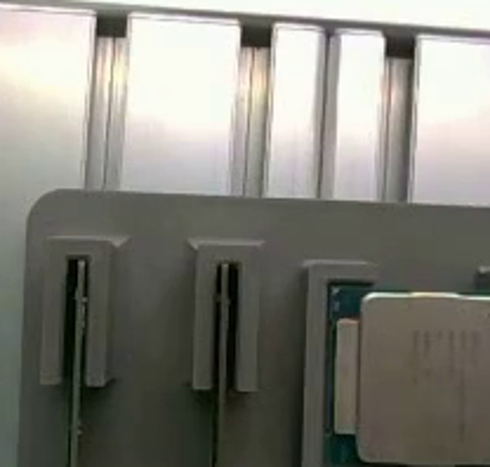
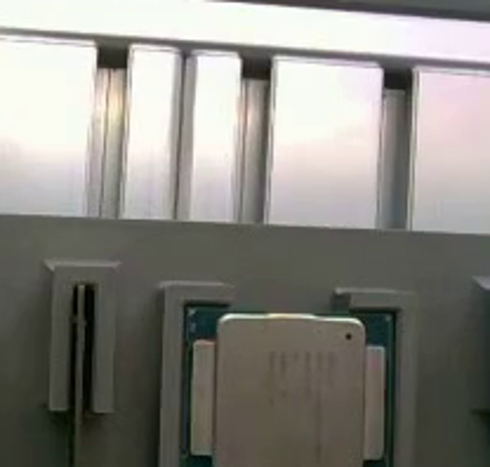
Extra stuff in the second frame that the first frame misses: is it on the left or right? Right
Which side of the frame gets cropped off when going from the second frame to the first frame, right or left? Right
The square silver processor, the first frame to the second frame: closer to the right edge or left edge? Left edge
